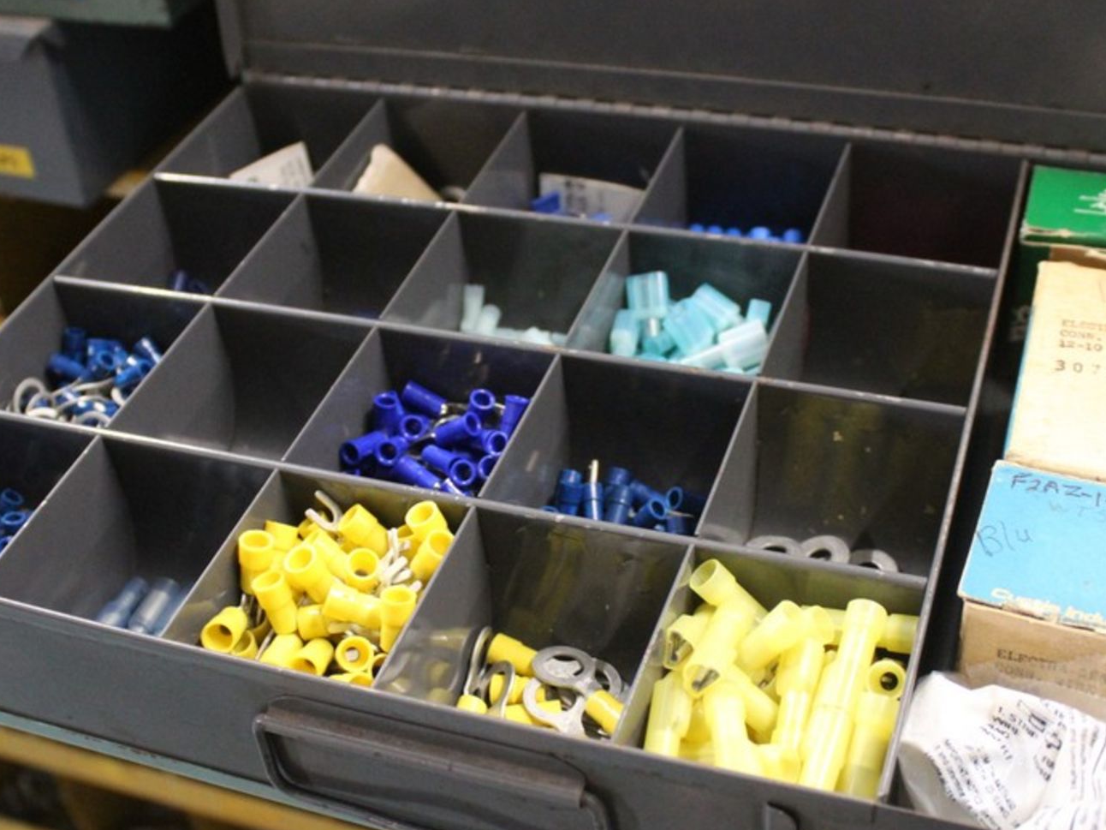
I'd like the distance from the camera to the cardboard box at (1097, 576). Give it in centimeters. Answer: 46.1cm
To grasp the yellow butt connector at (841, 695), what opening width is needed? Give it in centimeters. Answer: 0.9cm
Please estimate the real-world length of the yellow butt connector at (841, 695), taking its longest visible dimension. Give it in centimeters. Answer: 4.4cm
